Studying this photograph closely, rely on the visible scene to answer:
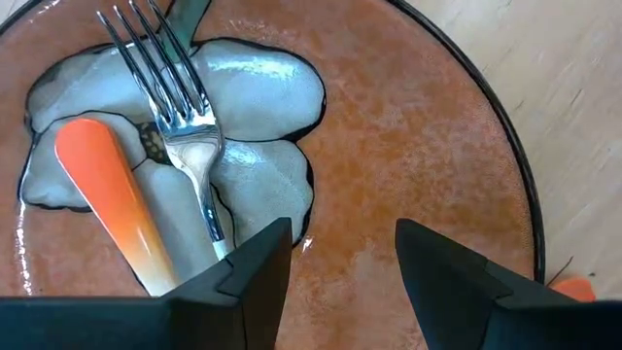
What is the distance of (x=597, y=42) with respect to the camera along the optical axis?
0.389 feet

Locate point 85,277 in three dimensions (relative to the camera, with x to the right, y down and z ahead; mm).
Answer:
(-96, 42, 130)

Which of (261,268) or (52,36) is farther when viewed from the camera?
(52,36)

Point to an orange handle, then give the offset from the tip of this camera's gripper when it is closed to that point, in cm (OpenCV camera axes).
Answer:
(111, 198), offset (-8.8, -1.1, 1.1)

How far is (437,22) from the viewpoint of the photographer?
118 mm

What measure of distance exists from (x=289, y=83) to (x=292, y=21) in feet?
0.066

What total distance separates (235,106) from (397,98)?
0.058 metres

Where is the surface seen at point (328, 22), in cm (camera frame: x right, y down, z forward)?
(0.5, -5.2, 10.4)

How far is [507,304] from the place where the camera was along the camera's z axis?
2.13 inches

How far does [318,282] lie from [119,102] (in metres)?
0.103

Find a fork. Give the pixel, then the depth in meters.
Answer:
[175,87], 0.115 meters

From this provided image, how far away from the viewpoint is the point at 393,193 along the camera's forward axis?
12.0cm

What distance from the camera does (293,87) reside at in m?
0.115

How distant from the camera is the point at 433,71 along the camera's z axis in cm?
10.1

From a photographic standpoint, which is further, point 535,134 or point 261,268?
point 535,134

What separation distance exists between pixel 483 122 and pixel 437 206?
35mm

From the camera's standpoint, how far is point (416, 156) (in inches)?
4.53

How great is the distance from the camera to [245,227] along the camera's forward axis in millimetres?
124
